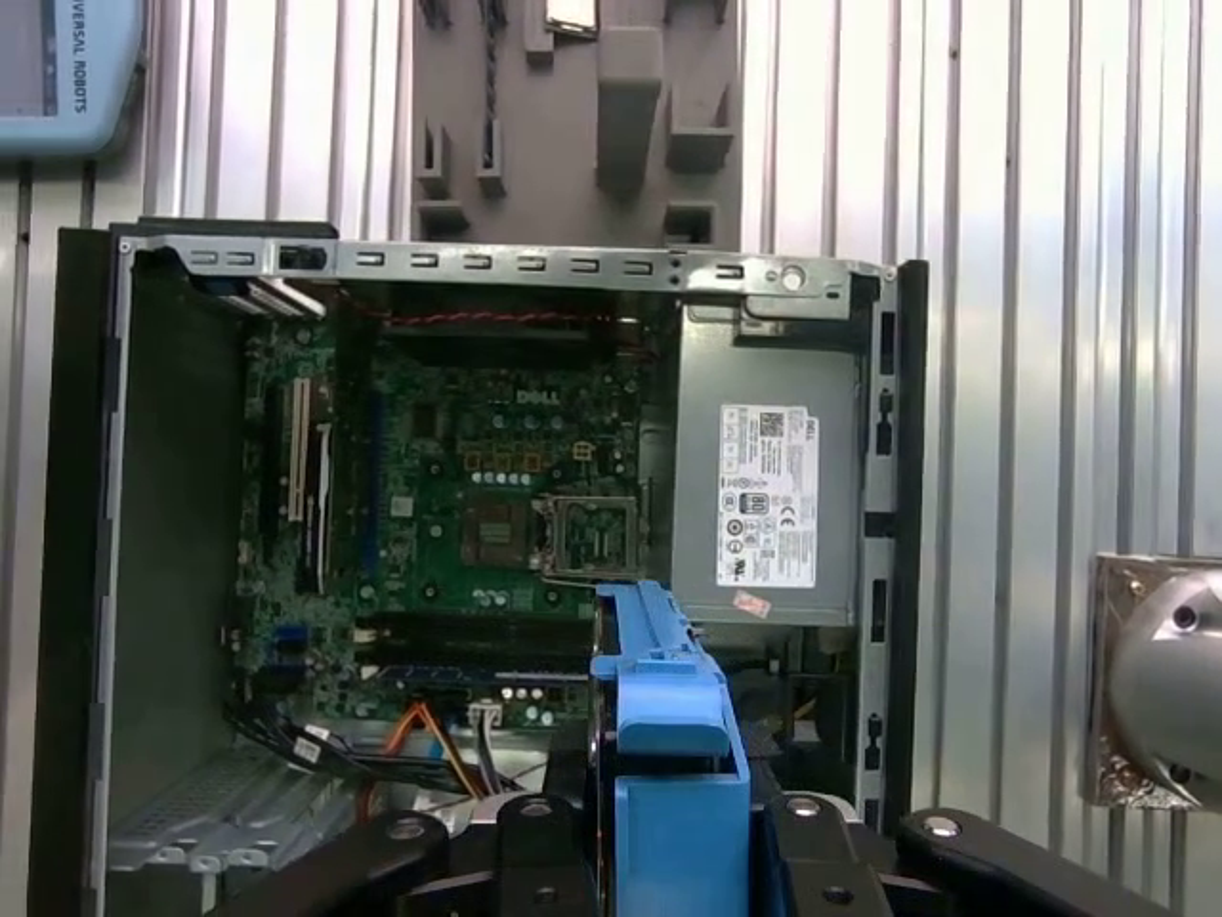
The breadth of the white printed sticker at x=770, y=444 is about 0.042 metres.
